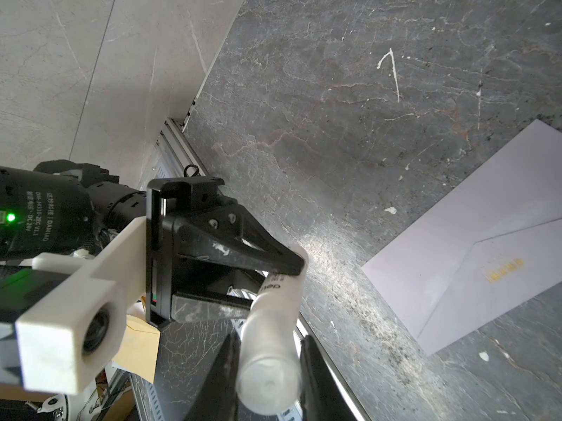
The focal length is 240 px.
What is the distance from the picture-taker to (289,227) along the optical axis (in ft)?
1.249

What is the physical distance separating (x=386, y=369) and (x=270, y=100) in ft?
1.360

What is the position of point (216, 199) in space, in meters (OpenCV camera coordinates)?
(-0.051, -0.008, 0.182)

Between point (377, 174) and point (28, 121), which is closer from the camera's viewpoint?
point (377, 174)

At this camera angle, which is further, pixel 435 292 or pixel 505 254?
pixel 435 292

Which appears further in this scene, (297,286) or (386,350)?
(386,350)

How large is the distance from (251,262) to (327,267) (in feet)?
0.725

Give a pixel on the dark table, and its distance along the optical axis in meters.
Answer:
[350, 91], 0.338 meters

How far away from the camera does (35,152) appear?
504mm

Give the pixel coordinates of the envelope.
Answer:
(489, 233)

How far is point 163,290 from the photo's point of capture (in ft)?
0.494

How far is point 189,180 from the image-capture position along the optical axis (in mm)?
162

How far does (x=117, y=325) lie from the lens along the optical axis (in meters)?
0.107

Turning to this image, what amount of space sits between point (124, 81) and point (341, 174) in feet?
1.717

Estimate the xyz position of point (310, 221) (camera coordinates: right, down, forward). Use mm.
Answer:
(43, 16, 360)

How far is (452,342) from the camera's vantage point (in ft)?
0.840

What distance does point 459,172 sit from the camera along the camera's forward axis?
262 mm

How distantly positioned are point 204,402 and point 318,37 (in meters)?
0.442

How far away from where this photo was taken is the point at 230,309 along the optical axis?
0.148 metres
